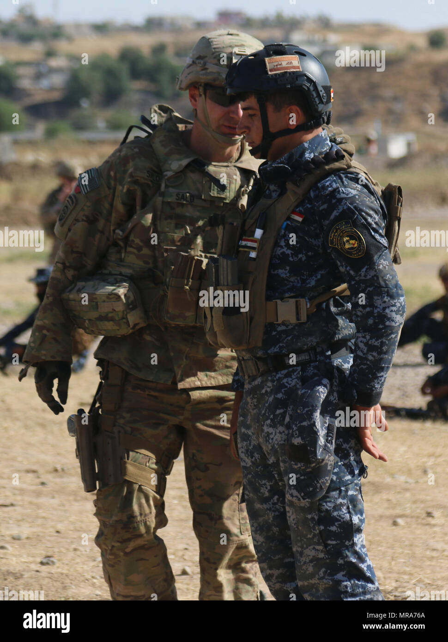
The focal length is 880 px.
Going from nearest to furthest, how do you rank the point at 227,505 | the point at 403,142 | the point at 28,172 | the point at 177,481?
the point at 227,505
the point at 177,481
the point at 28,172
the point at 403,142

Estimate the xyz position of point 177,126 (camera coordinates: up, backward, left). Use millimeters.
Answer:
(802, -3625, 193)

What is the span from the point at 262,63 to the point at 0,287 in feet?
40.5

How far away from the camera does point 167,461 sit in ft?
11.3

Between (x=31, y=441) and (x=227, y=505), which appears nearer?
(x=227, y=505)

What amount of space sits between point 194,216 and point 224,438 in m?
0.88

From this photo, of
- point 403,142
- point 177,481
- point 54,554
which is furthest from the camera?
point 403,142

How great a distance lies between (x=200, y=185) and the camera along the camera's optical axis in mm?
3465

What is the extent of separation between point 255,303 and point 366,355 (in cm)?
39

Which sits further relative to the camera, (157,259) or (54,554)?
(54,554)

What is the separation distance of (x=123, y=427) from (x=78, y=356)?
517 cm

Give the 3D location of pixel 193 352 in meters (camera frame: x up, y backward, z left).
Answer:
(-0.12, -3.48, 0.12)

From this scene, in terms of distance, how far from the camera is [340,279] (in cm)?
277

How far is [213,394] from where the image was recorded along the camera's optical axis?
3467mm

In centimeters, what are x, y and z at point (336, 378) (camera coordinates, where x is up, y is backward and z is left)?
(-18, -271, -35)

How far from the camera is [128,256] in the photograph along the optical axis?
350 centimetres

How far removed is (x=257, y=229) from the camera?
2783mm

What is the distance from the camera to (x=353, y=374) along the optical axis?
8.64 ft

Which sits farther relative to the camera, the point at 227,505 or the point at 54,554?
the point at 54,554

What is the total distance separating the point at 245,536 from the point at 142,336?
885 millimetres

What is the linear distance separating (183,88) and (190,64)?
0.32 ft

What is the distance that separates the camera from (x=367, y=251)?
8.37 feet

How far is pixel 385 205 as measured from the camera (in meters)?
2.82
